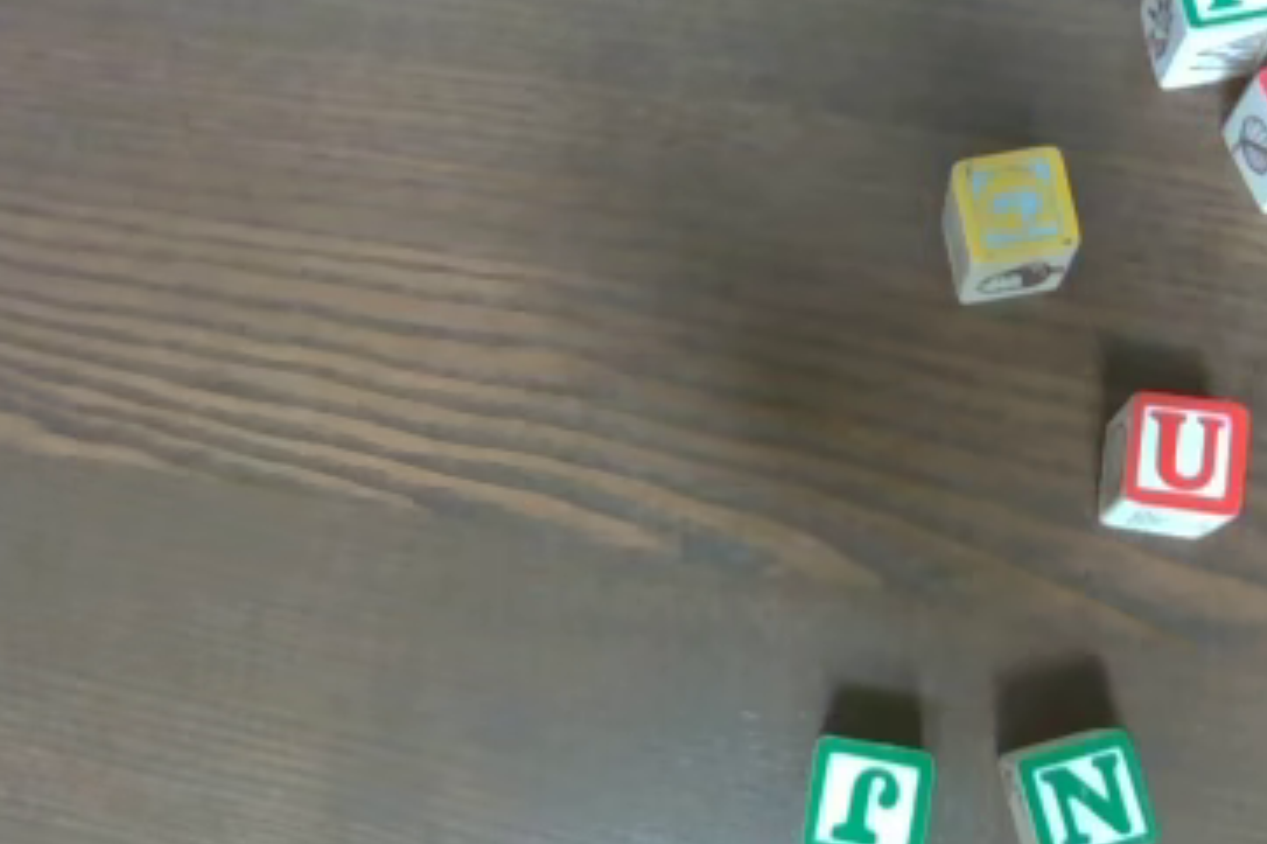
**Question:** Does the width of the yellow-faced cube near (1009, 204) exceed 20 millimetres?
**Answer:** yes

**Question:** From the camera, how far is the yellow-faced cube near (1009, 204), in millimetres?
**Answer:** 311 millimetres

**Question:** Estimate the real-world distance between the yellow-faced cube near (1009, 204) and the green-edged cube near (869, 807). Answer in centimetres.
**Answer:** 16.6 centimetres

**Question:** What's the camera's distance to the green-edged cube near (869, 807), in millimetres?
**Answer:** 287 millimetres

